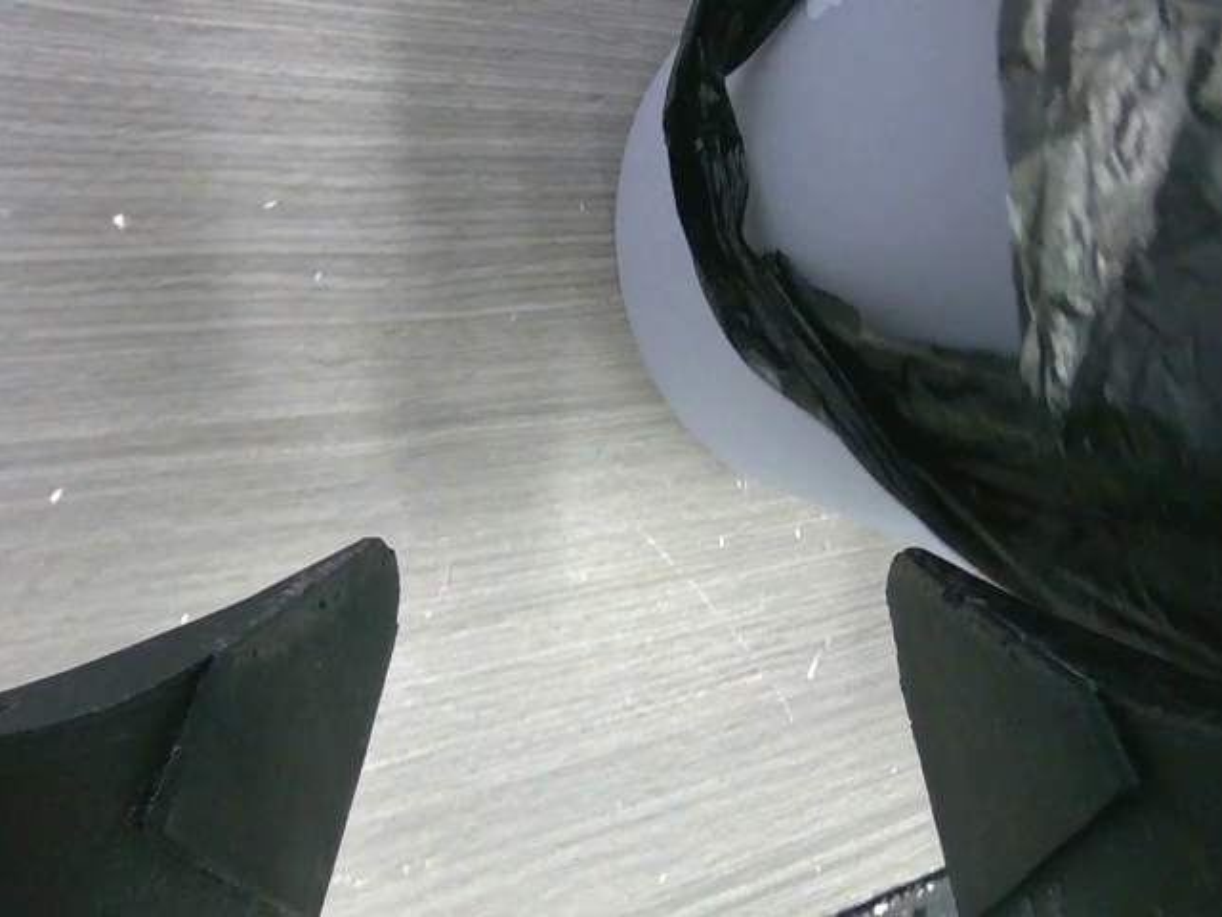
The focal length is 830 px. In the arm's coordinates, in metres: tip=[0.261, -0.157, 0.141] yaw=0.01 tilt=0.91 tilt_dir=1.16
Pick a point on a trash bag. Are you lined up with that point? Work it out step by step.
Trash bag: pixel (1186, 469)
Where the gripper would land, going straight down: (461, 494)
Error right in the image ≈ 0.026 m
Error up in the image ≈ 0.022 m
Image right, in the arm's axes = (cos(yaw), sin(yaw)) = (cos(0.01), sin(0.01)) = (1.000, 0.010)
Image up, in the arm's axes = (-sin(yaw), cos(yaw)) = (-0.010, 1.000)
Move = error right · image right + error up · image up = 0.026 · (1.000, 0.010) + 0.022 · (-0.010, 1.000) = (0.026, 0.022) m
New position = tip + move = (0.261, -0.157) + (0.026, 0.022) = (0.287, -0.135) m
Distance to move = √(0.026² + 0.022²) = 0.034 m
Lined up (within 0.02 m)? 0.034 ≥ 0.02, so no
